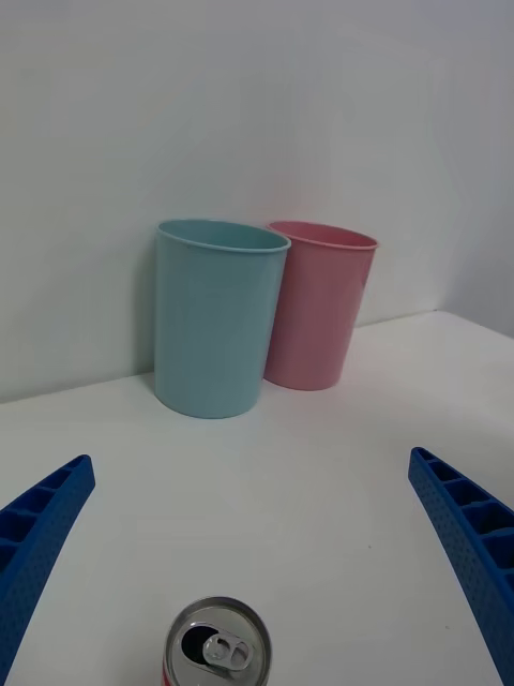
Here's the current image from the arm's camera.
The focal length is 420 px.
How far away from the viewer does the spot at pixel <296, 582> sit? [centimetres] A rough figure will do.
About 34 centimeters.
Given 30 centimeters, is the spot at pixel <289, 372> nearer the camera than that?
No.
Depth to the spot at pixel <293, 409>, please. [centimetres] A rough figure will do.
About 60 centimeters.
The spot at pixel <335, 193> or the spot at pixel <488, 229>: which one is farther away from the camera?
The spot at pixel <488, 229>.
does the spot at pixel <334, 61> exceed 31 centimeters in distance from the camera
Yes.
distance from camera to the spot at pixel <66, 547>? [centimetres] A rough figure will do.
About 35 centimeters.
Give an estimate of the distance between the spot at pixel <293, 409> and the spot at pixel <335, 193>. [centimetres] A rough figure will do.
About 36 centimeters.
